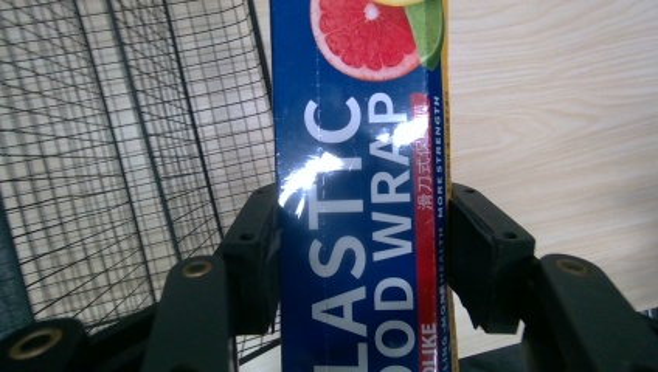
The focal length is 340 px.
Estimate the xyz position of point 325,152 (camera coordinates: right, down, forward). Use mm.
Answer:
(-1, -9, 86)

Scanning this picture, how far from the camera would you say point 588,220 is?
39.1 cm

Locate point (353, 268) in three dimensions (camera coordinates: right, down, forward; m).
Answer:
(0.006, 0.021, 0.085)

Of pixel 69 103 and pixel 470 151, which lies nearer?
pixel 69 103

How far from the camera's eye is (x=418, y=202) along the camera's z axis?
0.281ft

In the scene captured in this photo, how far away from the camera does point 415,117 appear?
8.5cm

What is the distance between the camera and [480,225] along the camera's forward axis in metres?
0.079

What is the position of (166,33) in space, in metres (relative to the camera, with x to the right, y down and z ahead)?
(-0.150, -0.142, 0.310)

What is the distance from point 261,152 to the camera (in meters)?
0.331

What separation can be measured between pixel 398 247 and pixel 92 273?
0.342 meters

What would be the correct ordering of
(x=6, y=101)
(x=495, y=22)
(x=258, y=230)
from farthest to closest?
(x=495, y=22)
(x=6, y=101)
(x=258, y=230)

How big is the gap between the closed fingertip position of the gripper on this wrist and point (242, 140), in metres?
0.239

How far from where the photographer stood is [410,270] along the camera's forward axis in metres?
0.085

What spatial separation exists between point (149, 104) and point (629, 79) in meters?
0.519

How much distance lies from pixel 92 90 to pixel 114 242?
142 mm

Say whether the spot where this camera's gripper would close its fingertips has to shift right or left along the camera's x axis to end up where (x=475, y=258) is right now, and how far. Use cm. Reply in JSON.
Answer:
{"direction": "right", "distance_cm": 2.5}

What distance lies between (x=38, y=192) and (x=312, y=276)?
0.339 metres

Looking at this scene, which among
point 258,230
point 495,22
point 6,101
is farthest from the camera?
point 495,22

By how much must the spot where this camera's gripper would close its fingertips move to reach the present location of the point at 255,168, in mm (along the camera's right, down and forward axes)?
(-82, -25, 218)

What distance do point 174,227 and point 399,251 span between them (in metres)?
0.294

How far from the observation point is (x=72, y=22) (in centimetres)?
29.7

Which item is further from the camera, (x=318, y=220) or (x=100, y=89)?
(x=100, y=89)

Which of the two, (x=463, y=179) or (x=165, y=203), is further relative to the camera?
(x=463, y=179)

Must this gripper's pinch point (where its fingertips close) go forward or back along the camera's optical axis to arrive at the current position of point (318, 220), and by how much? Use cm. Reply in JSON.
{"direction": "back", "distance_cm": 2.8}

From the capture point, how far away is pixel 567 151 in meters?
0.379

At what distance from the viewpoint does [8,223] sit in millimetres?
301
